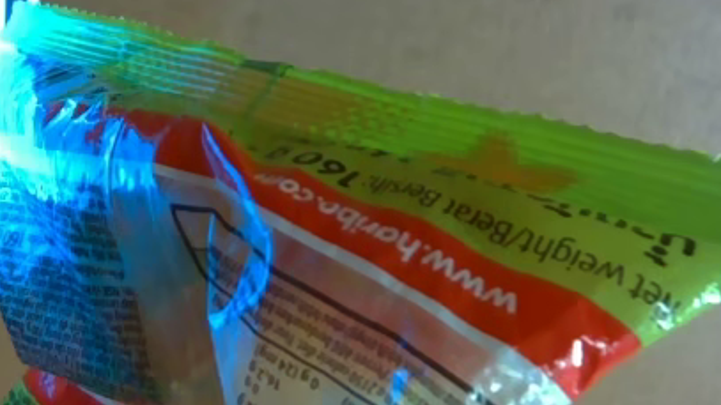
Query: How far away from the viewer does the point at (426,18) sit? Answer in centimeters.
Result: Approx. 21.1 cm
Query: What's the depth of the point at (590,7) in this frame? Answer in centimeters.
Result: Approx. 21.3 cm
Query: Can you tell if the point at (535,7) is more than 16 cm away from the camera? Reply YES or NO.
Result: YES
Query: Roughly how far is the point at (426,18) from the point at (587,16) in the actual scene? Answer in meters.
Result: Approx. 0.055 m
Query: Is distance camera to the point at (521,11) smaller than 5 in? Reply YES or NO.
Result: NO
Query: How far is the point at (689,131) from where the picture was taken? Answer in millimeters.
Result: Approx. 229 mm
